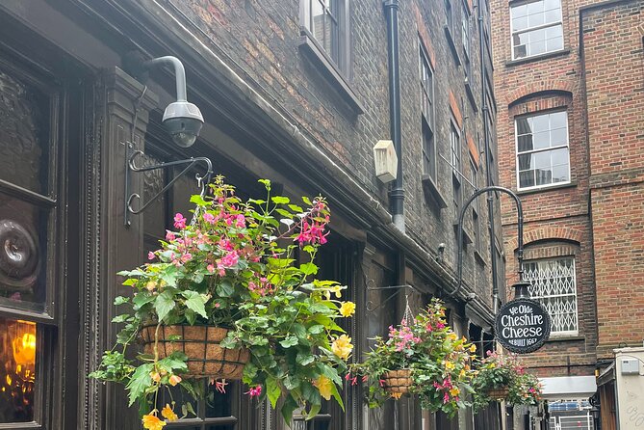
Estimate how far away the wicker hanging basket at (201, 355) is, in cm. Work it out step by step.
Opposite edges: (143, 349), (249, 354)
Real size ≈ 37.5 cm
Apparent size = √((249 − 143)² + (354 − 349)²) = 106 px
Focal length ≈ 830 px
Depth = focal length × real size ÷ apparent size = 830 × 37.5 ÷ 106 = 293.6 cm
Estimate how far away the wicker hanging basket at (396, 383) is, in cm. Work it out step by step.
Opposite edges: (398, 369), (398, 398)
Real size ≈ 21.9 cm
Apparent size = 398 − 369 = 29 px
Depth = focal length × real size ÷ apparent size = 830 × 21.9 ÷ 29 = 626.8 cm
